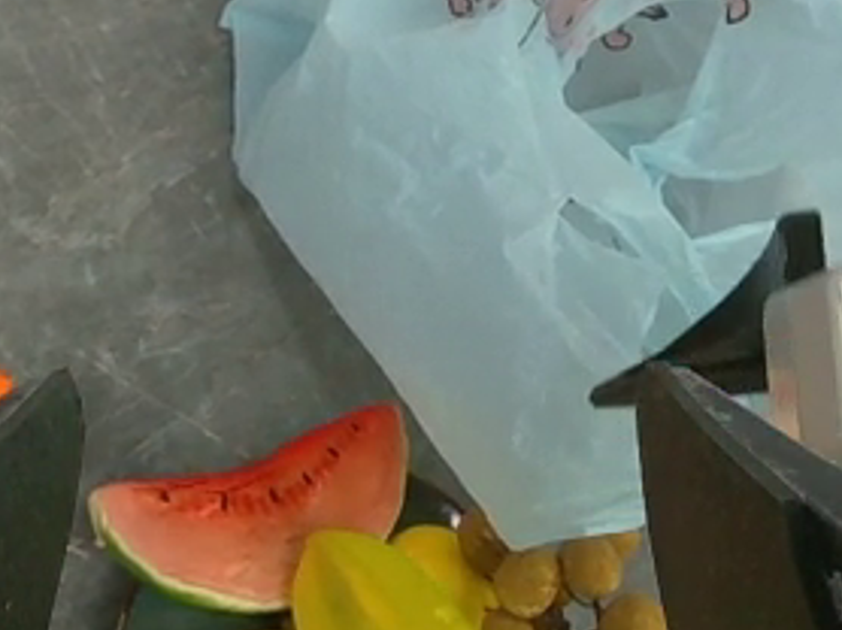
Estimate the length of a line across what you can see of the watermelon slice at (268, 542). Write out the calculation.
True size ≈ 5.7 cm
Edge pixels: (246, 468), (287, 604)
Apparent size = sqrt((287 - 246)^2 + (604 - 468)^2) = 142 px
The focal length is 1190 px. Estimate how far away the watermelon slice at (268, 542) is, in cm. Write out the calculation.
Distance = focal length * true size / apparent size = 1190 * 5.7 / 142 = 47.8 cm
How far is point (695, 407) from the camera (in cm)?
12.7
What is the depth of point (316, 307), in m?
0.608
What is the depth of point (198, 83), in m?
0.636
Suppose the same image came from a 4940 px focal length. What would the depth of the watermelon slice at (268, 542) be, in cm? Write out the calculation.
Distance = focal length * true size / apparent size = 4940 * 5.7 / 142 = 198.3 cm
